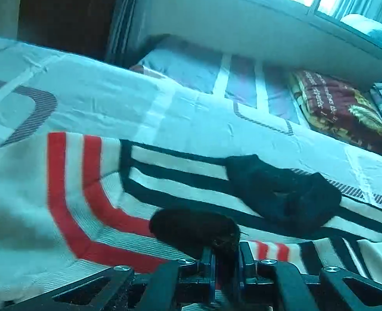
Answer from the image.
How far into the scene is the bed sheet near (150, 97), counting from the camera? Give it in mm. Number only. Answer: 436
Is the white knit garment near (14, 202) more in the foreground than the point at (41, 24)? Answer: Yep
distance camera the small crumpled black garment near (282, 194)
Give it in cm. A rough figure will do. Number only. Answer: 32
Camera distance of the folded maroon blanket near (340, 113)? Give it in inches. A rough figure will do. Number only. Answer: 47
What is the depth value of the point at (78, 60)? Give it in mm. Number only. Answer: 479
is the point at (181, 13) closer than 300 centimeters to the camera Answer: Yep
